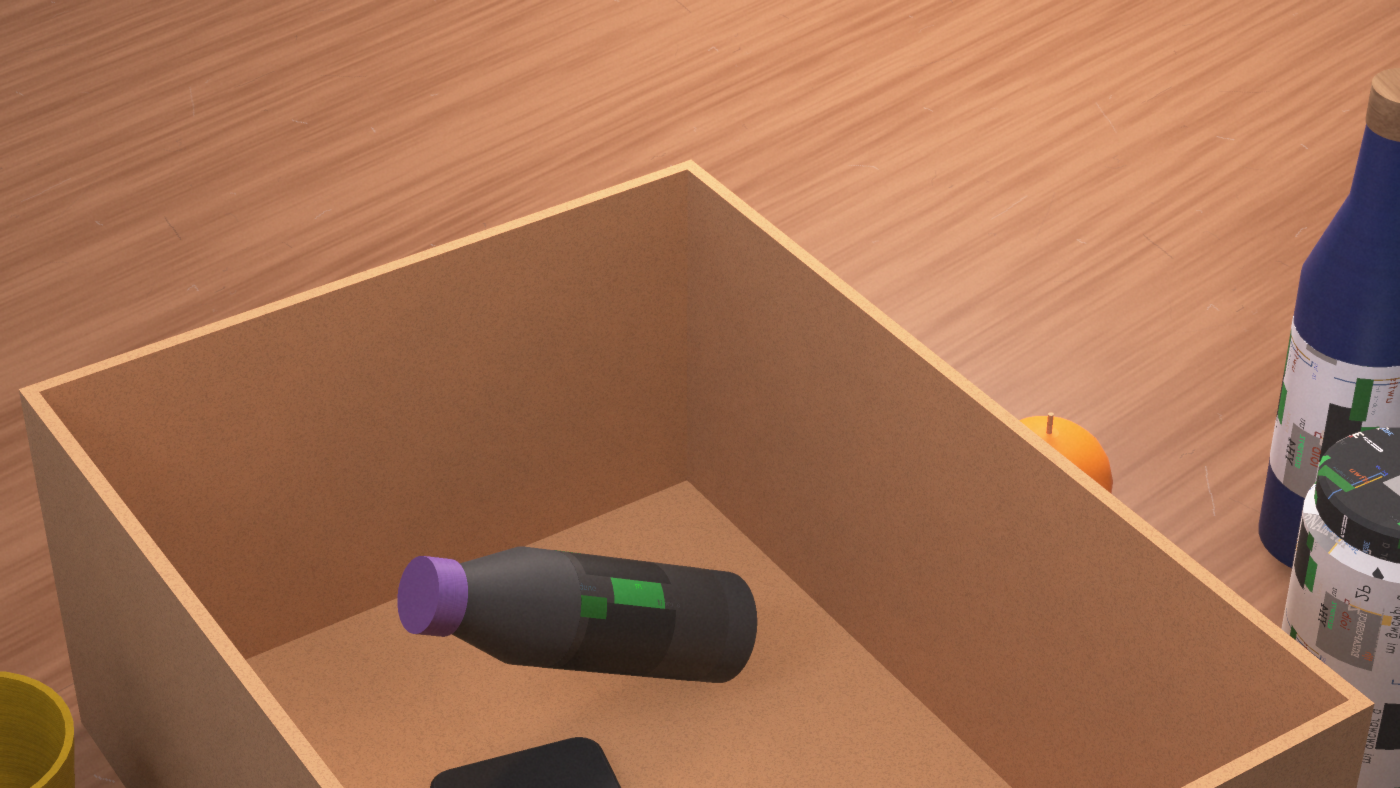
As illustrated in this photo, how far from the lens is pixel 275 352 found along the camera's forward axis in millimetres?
1028

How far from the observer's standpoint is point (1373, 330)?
3.522ft

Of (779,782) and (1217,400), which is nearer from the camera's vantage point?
(779,782)

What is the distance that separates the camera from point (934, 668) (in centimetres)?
106.5

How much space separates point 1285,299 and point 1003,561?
0.40m

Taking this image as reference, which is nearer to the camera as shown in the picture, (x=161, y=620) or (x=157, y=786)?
(x=161, y=620)

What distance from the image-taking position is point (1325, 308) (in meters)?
1.08

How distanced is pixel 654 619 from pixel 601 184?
0.43 m

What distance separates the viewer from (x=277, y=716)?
83.5 centimetres

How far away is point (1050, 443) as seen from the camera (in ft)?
3.74

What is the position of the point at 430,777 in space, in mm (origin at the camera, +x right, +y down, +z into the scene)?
(-108, 153, 1048)

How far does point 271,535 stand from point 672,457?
0.20m

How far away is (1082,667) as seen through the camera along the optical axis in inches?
38.22

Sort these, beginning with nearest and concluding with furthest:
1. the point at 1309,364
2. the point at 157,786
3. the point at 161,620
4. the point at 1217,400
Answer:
the point at 161,620 → the point at 157,786 → the point at 1309,364 → the point at 1217,400

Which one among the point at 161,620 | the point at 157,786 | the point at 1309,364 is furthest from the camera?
the point at 1309,364

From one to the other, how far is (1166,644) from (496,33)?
0.75 meters

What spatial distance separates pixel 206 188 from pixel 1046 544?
24.29 inches

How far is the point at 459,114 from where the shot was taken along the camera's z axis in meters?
1.47

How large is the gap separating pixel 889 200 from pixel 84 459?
1.891 ft

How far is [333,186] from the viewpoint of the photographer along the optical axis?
1411mm

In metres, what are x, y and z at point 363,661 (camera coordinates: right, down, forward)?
(-0.142, 0.113, 1.103)

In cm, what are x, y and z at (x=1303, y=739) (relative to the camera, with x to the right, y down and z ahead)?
(19.1, 10.9, 82.8)
